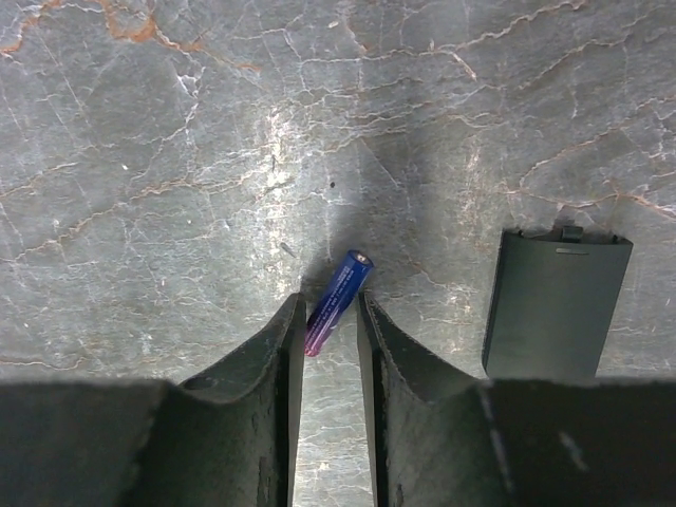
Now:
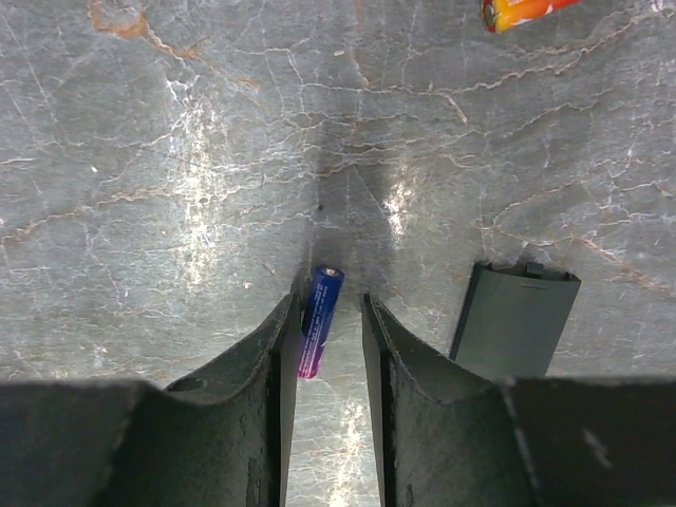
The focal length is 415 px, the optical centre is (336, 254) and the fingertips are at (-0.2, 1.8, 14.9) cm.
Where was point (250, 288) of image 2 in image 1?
[273, 272]
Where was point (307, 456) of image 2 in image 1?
[347, 444]
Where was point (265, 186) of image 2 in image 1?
[277, 168]
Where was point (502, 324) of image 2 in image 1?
[541, 298]
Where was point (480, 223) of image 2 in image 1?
[504, 187]
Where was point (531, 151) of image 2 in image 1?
[555, 100]
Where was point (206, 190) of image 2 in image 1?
[222, 177]
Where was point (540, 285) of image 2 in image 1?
[580, 251]
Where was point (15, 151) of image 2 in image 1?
[61, 158]
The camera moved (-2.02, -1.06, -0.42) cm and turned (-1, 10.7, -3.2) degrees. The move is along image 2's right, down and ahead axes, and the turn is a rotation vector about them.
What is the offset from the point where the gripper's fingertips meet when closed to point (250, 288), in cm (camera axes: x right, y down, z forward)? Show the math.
In image 1: (273, 272)
Lens distortion: small
Without the rotation = (273, 272) rotated by (1, -10.7, 3.2) degrees = (190, 259)
Shift in x = 190 - 250 = -60 px
Pixels from centre = 190 - 336 = -146 px
Depth = (focal length * move right - pixels from centre * move ahead) / shift = (415 * (-2.02) - (-146) * (-0.42)) / (-60) = (-838.3 - 61.32) / (-60) = -899.62 / (-60) = 15.0 cm
Right of the camera = (x - centre x) * depth / focal length = (250 - 336) * 15.0 / 415 = -3.1 cm
Down from the camera = (y - centre y) * depth / focal length = (288 - 254) * 15.0 / 415 = 1.2 cm
From the fingertips = (right, down, depth) - fingertips = (-3.1, 1.2, 15.0) - (-0.2, 1.8, 14.9) = (-2.9, -0.6, 0.1) cm
Between the fingers? maybe
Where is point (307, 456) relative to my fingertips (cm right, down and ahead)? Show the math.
In image 1: (347, 444)
Lens distortion: small
Without the rotation = (347, 444) rotated by (1, -10.7, 3.2) degrees = (259, 436)
Shift in x = 259 - 307 = -48 px
Pixels from centre = 259 - 336 = -77 px
Depth = (focal length * move right - pixels from centre * move ahead) / shift = (415 * (-2.02) - (-77) * (-0.42)) / (-48) = (-838.3 - 32.34) / (-48) = -870.64 / (-48) = 18.1 cm
Right of the camera = (x - centre x) * depth / focal length = (307 - 336) * 18.1 / 415 = -1.3 cm
Down from the camera = (y - centre y) * depth / focal length = (456 - 254) * 18.1 / 415 = 8.8 cm
From the fingertips = (right, down, depth) - fingertips = (-1.3, 8.8, 18.1) - (-0.2, 1.8, 14.9) = (-1.1, 7.0, 3.2) cm
Between the fingers? no
